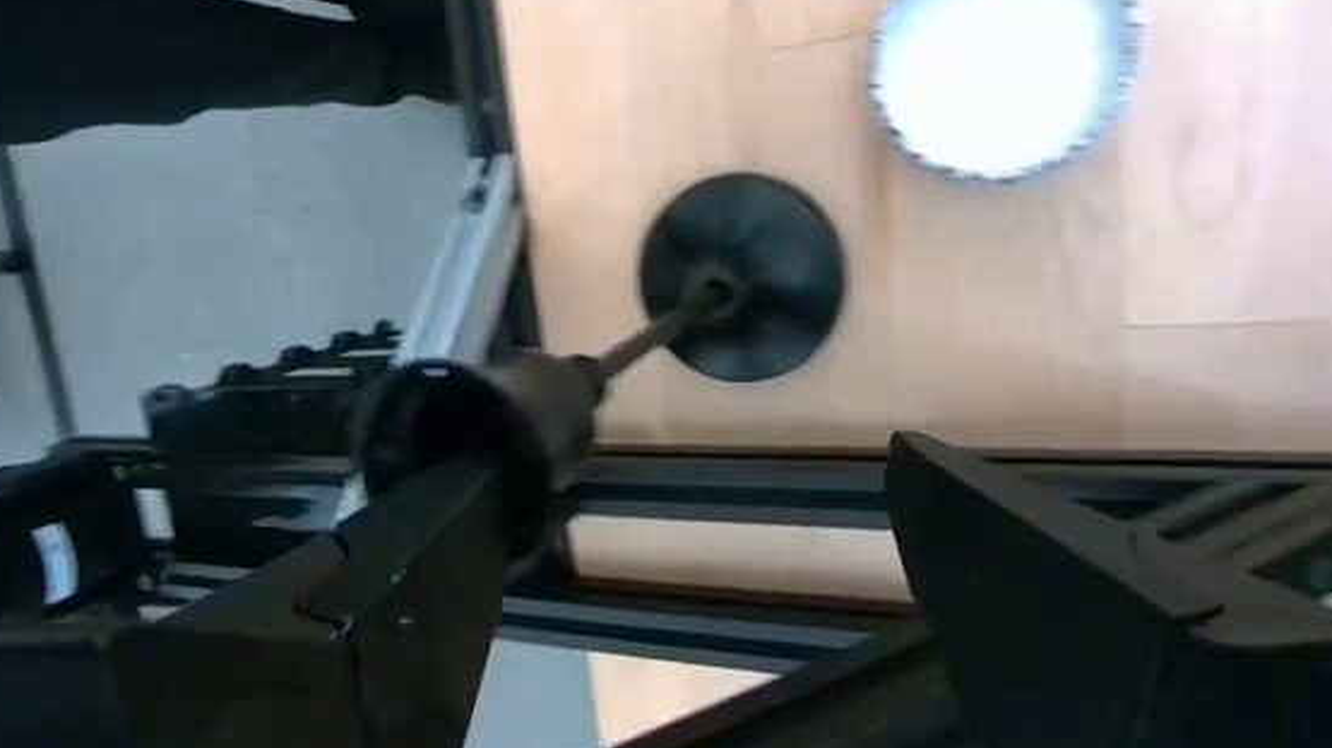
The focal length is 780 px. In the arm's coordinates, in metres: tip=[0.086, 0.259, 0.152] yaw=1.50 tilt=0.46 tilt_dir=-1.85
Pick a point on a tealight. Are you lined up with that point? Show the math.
Tealight: pixel (1003, 49)
Going straight down, the gripper lands at: (867, 271)
Error right in the image ≈ 0.032 m
Error up in the image ≈ 0.062 m
Image right, in the arm's axes = (cos(yaw), sin(yaw)) = (cos(1.50), sin(1.50)) = (0.071, 0.997)
Image up, in the arm's axes = (-sin(yaw), cos(yaw)) = (-0.997, 0.071)
Move = error right × image right + error up × image up = 0.032 × (0.071, 0.997) + 0.062 × (-0.997, 0.071) = (-0.060, 0.036) m
New position = tip + move = (0.086, 0.259) + (-0.060, 0.036) = (0.026, 0.295) m
Distance to move = √((-0.060)² + 0.036²) = 0.070 m
Lined up (within 0.02 m)? 0.070 ≥ 0.02, so no
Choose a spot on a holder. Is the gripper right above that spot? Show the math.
Holder: pixel (744, 275)
Going straight down, the gripper lands at: (867, 271)
Error right in the image ≈ -0.034 m
Error up in the image ≈ -0.001 m
Image right, in the arm's axes = (cos(yaw), sin(yaw)) = (cos(1.50), sin(1.50)) = (0.071, 0.997)
Image up, in the arm's axes = (-sin(yaw), cos(yaw)) = (-0.997, 0.071)
Move = error right × image right + error up × image up = -0.034 × (0.071, 0.997) + (-0.001) × (-0.997, 0.071) = (-0.001, -0.034) m
New position = tip + move = (0.086, 0.259) + (-0.001, -0.034) = (0.085, 0.225) m
Distance to move = √((-0.001)² + (-0.034)²) = 0.034 m
Lined up (within 0.02 m)? 0.034 ≥ 0.02, so no
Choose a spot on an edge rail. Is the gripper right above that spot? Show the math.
Edge rail: pixel (479, 253)
Going straight down, the gripper lands at: (867, 271)
Error right in the image ≈ -0.125 m
Error up in the image ≈ -0.001 m
Image right, in the arm's axes = (cos(yaw), sin(yaw)) = (cos(1.50), sin(1.50)) = (0.071, 0.997)
Image up, in the arm's axes = (-sin(yaw), cos(yaw)) = (-0.997, 0.071)
Move = error right × image right + error up × image up = -0.125 × (0.071, 0.997) + (-0.001) × (-0.997, 0.071) = (-0.008, -0.125) m
New position = tip + move = (0.086, 0.259) + (-0.008, -0.125) = (0.078, 0.134) m
Distance to move = √((-0.008)² + (-0.125)²) = 0.125 m
Lined up (within 0.02 m)? 0.125 ≥ 0.02, so no
